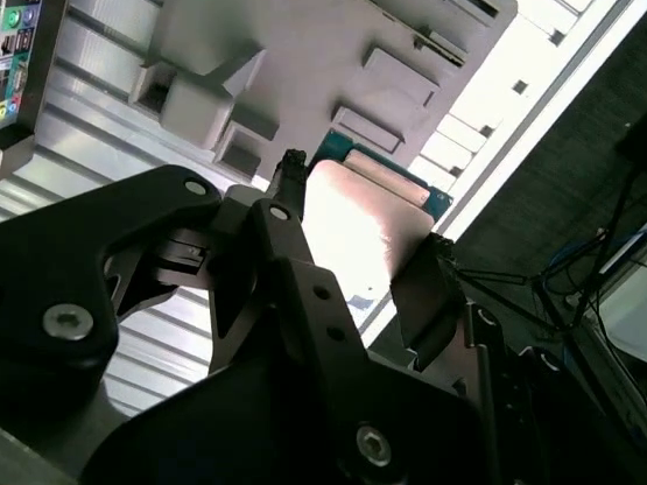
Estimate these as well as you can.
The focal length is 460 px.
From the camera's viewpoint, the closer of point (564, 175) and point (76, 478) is point (76, 478).
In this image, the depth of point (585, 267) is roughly 4.3 feet.
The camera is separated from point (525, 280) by 4.2 feet.
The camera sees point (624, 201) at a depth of 4.0 feet.
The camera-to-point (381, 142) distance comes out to 1.2 feet.
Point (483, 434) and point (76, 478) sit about 0.2 feet from each other.
